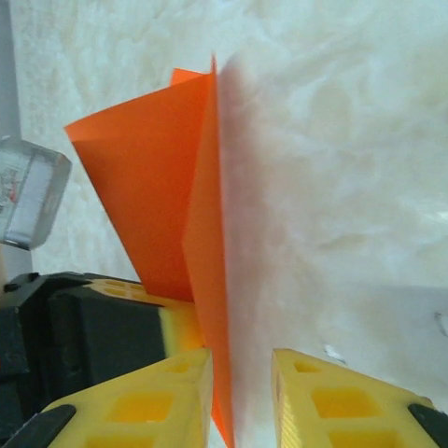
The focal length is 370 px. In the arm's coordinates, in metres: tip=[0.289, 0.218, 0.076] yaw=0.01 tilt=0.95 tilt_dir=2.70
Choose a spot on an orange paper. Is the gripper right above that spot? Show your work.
Orange paper: pixel (147, 149)
Going straight down, the gripper lands at: (382, 314)
Gap right in the image: about -0.095 m
Gap up in the image: about 0.065 m
Image right, in the arm's axes = (cos(yaw), sin(yaw)) = (cos(0.01), sin(0.01)) = (1.000, 0.010)
Image up, in the arm's axes = (-sin(yaw), cos(yaw)) = (-0.010, 1.000)
Move = gap right * image right + gap up * image up = -0.095 * (1.000, 0.010) + 0.065 * (-0.010, 1.000) = (-0.096, 0.064) m
Target = tip + move = (0.289, 0.218) + (-0.096, 0.064) = (0.193, 0.282) m
Distance to move = sqrt((-0.096)^2 + 0.064^2) = 0.115 m
Lined up (within 0.02 m)? 0.115 >= 0.02, so no
